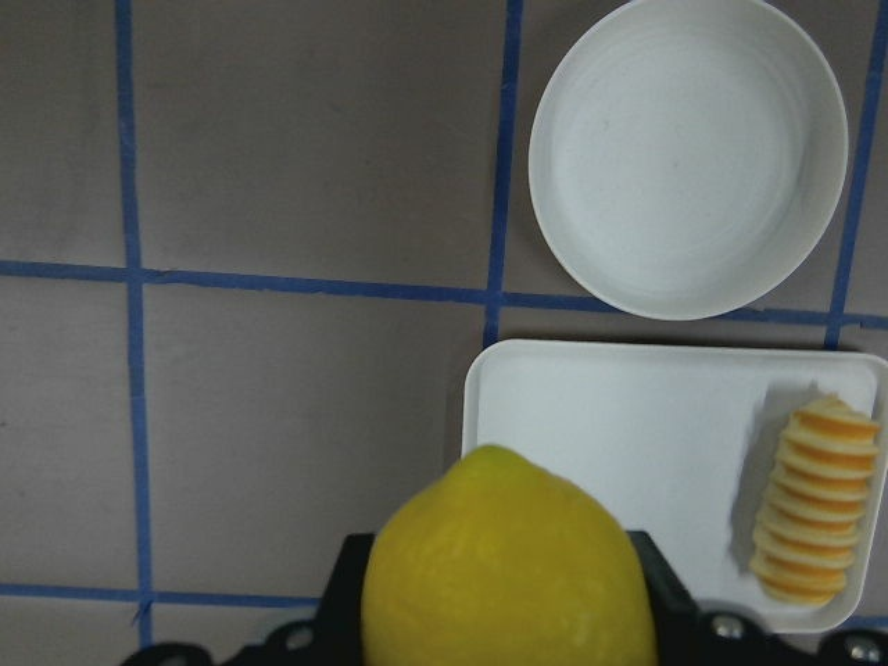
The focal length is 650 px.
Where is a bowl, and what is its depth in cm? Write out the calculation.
Location: (688, 135)
Edges: (529, 160), (847, 160)
Span in pixels = 847 - 529 = 318 px
Real span: about 19.7 cm
Distance from the camera = focal length * real span / span in pixels = 650 * 19.7 / 318 = 40.3 cm
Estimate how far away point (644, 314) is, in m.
0.415
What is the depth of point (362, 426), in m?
0.450
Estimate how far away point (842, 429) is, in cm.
42.4
